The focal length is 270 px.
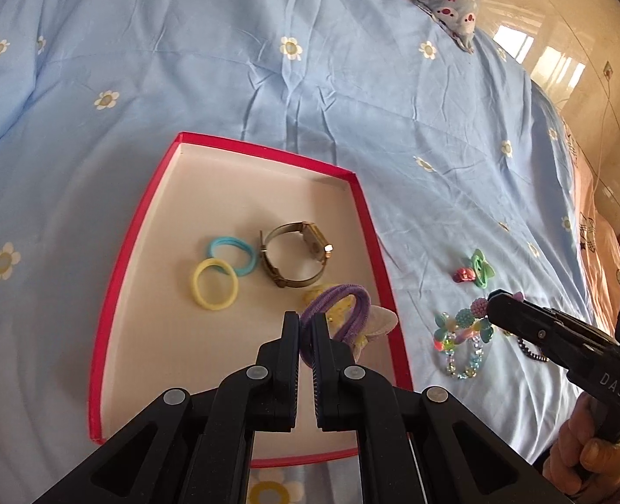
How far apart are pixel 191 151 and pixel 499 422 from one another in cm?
43.3

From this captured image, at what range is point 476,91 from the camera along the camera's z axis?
48.6cm

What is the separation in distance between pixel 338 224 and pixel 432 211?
0.179 metres

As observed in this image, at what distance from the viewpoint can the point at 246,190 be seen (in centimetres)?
26.4

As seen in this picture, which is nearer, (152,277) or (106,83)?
(152,277)

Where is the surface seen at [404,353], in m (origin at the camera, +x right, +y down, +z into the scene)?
(0.074, 0.079, 0.191)

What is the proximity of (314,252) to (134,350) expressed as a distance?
17.0 centimetres

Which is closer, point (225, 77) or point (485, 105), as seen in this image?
point (225, 77)

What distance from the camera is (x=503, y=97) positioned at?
0.496m

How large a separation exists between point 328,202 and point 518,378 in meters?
0.316

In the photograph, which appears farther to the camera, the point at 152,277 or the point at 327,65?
the point at 327,65

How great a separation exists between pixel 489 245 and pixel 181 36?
0.624 m

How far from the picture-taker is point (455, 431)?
53 mm

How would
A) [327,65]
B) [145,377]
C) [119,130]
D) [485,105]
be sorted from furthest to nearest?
1. [485,105]
2. [327,65]
3. [119,130]
4. [145,377]

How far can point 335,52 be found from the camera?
402 mm

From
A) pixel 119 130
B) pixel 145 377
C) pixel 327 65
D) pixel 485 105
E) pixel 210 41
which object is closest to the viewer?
pixel 145 377

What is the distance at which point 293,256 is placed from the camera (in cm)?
23.9

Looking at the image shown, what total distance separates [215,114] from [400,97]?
0.367m

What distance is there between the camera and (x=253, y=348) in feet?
0.583

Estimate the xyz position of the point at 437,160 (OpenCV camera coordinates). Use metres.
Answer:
(0.262, -0.188, 0.485)

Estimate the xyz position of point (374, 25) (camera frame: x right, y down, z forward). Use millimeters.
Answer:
(133, -456, 387)

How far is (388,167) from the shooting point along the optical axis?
39.4 cm

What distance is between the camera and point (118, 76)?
302mm
